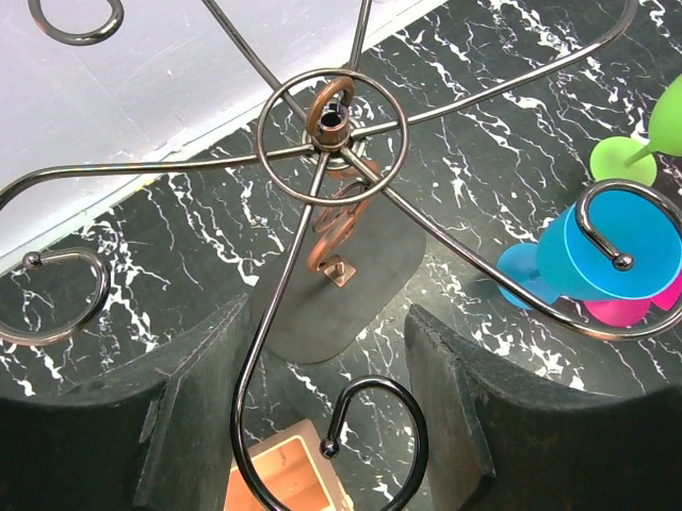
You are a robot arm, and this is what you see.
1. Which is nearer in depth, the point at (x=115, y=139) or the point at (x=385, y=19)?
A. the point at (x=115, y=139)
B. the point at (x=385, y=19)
A
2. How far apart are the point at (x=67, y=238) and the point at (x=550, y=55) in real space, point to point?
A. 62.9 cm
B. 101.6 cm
A
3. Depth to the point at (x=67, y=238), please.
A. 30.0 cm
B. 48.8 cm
B
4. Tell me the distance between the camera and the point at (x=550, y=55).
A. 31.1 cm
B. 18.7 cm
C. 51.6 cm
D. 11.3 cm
C
